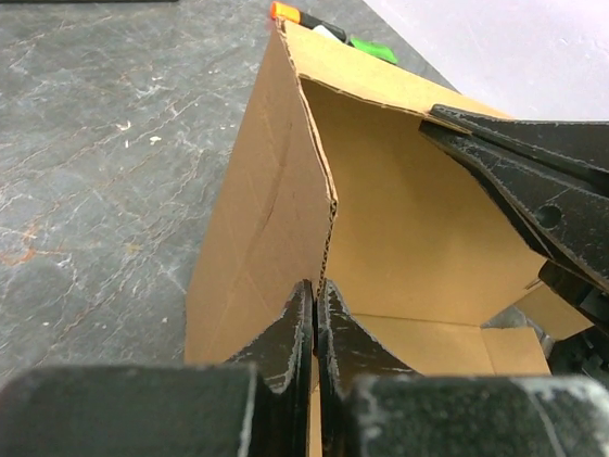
How far from the camera would you say the surface at (254, 270) is? Use centimeters. A rough figure will do.
Answer:
17
Estimate the camera's range to the surface at (73, 154). Use centimeters. A rough figure will do.
Answer:
31
i need the depth for the surface at (198, 25)
Use centimeters. A rough figure will do.
Answer:
46
Camera distance of the surface at (160, 404)? Use centimeters. A rough figure will do.
Answer:
3
Distance from camera to the surface at (552, 111): does it exceed 90 centimeters? (Y/N)
Answer:
N.
What distance is the surface at (552, 126) from the camera at? Use centimeters. A rough figure will do.
Answer:
14
Is the surface at (363, 362) less than 3 centimeters out from the lens? (Y/N)
Answer:
N.
How much is the distance from the surface at (254, 270) to the surface at (198, 25)? Use centimeters. A rough figure will do.
Answer:
38
